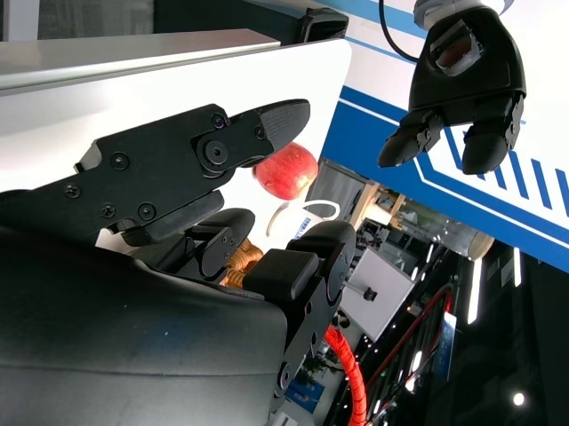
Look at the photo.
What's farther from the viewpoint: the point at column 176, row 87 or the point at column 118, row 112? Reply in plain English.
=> The point at column 176, row 87 is more distant.
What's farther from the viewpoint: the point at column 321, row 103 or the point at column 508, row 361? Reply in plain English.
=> The point at column 508, row 361 is more distant.
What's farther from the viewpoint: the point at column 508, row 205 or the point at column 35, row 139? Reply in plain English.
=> The point at column 508, row 205 is more distant.
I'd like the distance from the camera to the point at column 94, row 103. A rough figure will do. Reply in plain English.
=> About 183 mm from the camera.
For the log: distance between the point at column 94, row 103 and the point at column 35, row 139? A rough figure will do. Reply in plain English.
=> They're about 35 mm apart.
